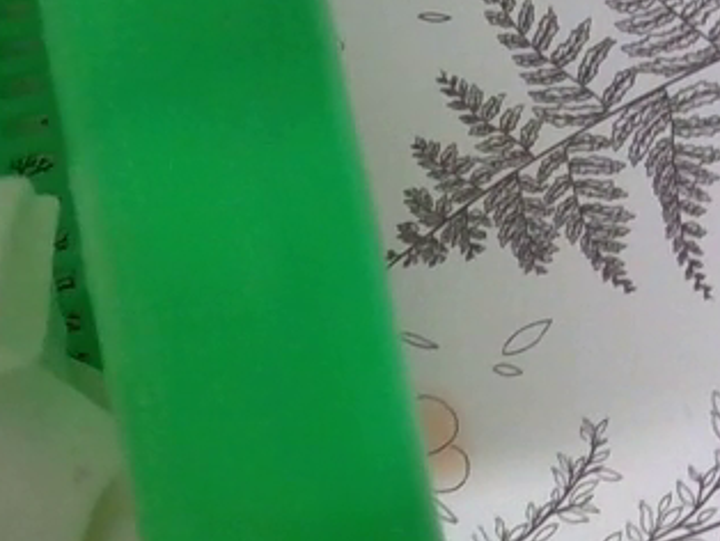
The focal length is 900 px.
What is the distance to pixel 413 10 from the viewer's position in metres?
0.157

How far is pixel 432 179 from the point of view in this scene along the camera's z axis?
15.2cm

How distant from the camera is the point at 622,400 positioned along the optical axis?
0.145m

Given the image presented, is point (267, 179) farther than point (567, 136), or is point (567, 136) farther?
point (567, 136)

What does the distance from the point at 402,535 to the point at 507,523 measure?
96mm

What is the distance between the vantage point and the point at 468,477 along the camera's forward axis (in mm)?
144

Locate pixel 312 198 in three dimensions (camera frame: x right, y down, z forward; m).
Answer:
(-0.003, -0.004, 0.055)

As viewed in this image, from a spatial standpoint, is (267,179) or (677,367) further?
(677,367)

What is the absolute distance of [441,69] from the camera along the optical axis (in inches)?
6.12

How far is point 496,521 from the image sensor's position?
143 millimetres

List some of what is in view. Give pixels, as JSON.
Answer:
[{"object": "mesh basket", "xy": [218, 280]}]

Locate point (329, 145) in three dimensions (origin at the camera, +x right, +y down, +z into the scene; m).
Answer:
(-0.002, -0.007, 0.056)

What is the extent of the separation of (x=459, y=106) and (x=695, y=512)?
0.255ft

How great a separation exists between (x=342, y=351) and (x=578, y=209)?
0.344ft

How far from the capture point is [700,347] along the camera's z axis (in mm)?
146

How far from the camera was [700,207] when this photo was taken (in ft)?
0.491

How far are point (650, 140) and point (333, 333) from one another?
0.113 meters
